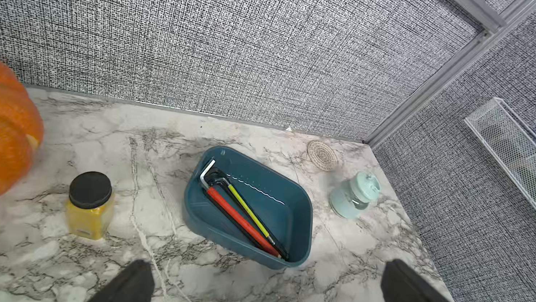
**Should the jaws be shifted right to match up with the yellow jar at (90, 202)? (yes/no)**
No.

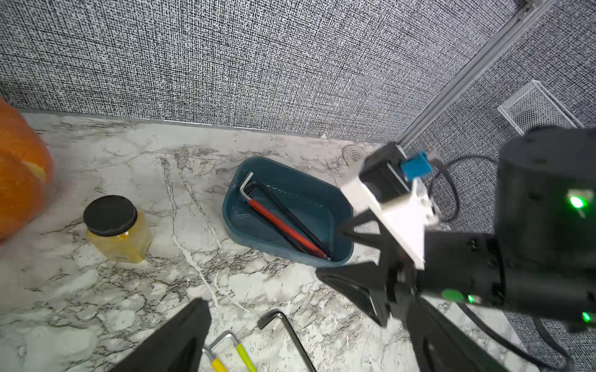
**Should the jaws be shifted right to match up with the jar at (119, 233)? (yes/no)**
No.

